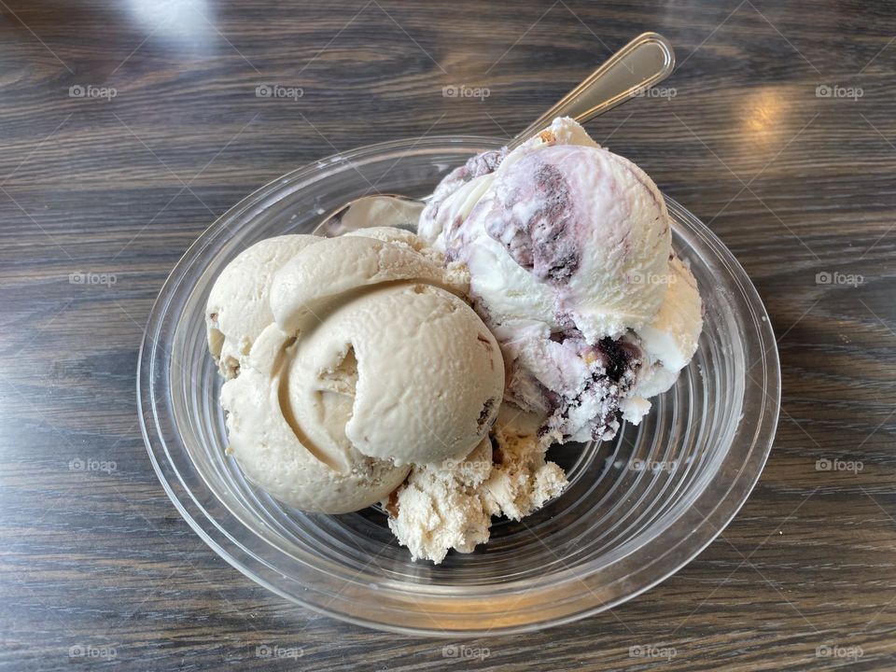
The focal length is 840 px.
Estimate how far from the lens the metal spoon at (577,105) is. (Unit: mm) The depth is 280 millimeters.
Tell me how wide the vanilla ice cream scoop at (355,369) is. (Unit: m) I'd estimate 0.07 meters.
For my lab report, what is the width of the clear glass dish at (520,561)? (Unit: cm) Approximately 17 centimeters.
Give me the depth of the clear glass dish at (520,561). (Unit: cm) Maybe 23 centimeters.
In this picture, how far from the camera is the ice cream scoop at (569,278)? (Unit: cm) Estimated at 21 centimeters.
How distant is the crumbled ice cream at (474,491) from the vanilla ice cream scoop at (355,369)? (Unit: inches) Looks like 2 inches.
